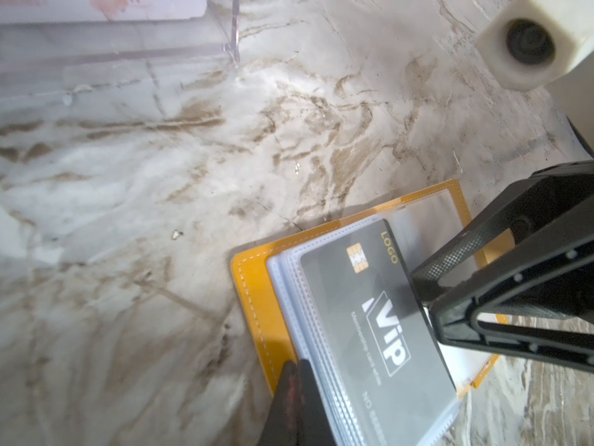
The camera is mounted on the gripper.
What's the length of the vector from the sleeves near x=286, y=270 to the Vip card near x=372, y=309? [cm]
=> It's about 4.2 cm.
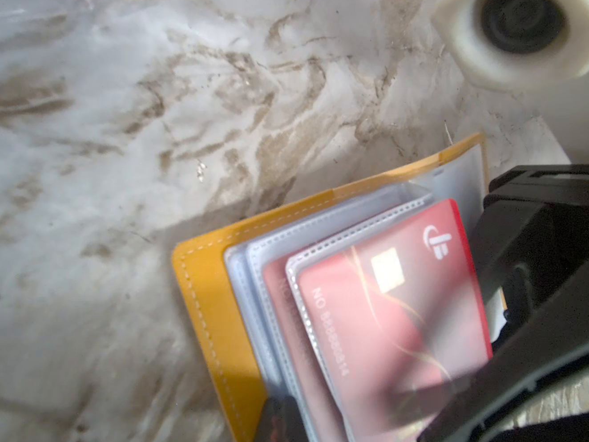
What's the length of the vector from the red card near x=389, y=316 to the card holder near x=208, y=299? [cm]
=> It's about 5.4 cm.
